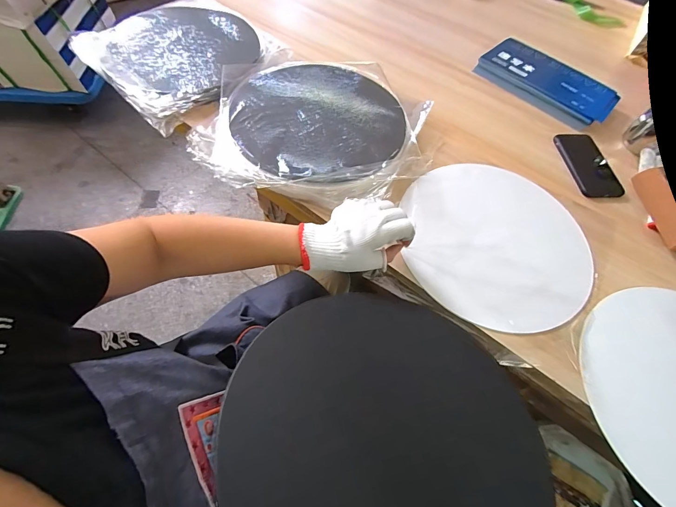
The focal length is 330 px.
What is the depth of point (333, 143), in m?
0.564
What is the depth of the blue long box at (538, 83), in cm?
70.0
